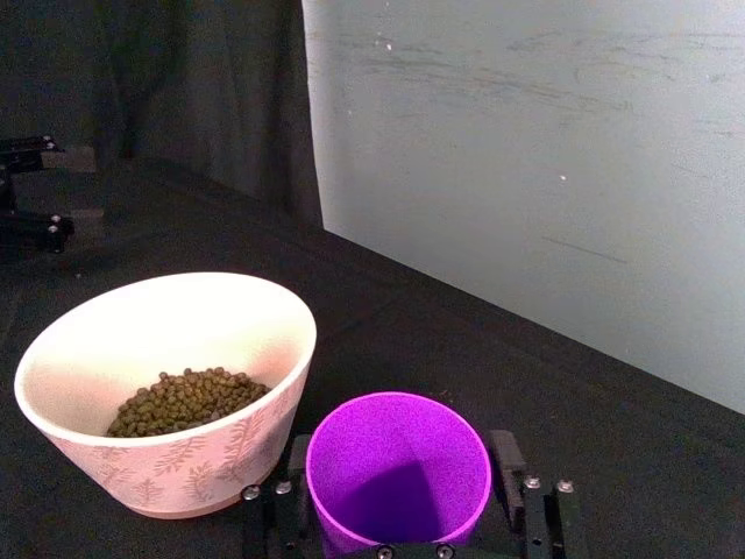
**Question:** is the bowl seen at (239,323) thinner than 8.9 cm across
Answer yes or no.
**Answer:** No.

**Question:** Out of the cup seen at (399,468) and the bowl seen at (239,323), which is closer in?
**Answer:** The cup.

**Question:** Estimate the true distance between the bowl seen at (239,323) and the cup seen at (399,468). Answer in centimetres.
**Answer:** Approximately 15.6 cm.

